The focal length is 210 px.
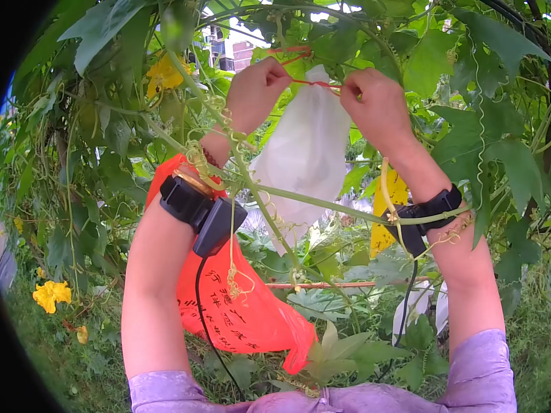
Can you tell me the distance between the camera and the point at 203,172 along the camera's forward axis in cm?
15.8

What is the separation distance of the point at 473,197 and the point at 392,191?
14.0cm

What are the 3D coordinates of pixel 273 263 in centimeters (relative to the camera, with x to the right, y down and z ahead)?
(-1.0, 19.9, 72.9)

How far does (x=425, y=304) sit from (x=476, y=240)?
1.646 feet

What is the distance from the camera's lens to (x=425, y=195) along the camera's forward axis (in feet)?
0.615

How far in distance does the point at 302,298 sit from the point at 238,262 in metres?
0.782

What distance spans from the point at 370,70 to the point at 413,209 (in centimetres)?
17.3

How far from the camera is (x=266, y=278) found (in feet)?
2.224

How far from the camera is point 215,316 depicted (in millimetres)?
352

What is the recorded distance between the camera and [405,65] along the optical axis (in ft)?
0.799

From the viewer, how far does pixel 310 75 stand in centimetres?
23.3

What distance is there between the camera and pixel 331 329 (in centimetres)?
32.0

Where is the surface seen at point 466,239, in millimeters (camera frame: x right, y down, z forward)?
(200, 38, 156)

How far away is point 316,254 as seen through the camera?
59.8 cm

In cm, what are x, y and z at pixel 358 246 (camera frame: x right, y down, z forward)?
(17.8, 8.8, 43.4)

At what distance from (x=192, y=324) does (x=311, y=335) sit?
0.833 ft

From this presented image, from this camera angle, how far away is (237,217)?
0.212 m
